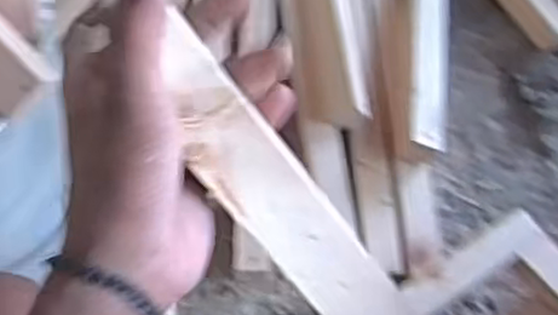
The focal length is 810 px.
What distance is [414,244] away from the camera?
84.7cm

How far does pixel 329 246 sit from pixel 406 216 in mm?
503

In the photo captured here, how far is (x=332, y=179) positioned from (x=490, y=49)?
0.874 ft

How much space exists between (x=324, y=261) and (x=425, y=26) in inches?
24.72

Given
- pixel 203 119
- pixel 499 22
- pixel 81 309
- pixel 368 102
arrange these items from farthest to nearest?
pixel 499 22 > pixel 368 102 > pixel 203 119 > pixel 81 309

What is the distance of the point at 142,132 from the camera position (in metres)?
0.301

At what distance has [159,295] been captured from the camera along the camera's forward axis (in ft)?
1.050

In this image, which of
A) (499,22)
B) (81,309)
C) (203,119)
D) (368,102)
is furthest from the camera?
(499,22)

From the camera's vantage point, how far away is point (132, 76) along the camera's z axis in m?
0.297

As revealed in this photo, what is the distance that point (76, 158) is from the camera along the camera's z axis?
0.325 metres

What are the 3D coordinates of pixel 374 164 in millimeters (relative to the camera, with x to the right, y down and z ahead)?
(103, 7, 890)

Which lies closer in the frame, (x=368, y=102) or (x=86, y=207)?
(x=86, y=207)

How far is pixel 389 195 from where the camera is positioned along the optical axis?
2.871ft

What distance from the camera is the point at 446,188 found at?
0.928 m

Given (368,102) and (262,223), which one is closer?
(262,223)

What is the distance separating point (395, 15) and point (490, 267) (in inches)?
13.29

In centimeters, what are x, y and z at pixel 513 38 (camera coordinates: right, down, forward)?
(28.1, -14.3, 99.9)

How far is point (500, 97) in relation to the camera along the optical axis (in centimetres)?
96.4

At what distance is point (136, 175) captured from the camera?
30.2 cm

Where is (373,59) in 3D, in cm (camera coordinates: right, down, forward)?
(10.8, -11.2, 95.1)

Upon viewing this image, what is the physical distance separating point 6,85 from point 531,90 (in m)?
0.660

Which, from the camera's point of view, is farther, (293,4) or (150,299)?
(293,4)

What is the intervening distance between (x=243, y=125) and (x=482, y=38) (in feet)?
2.311
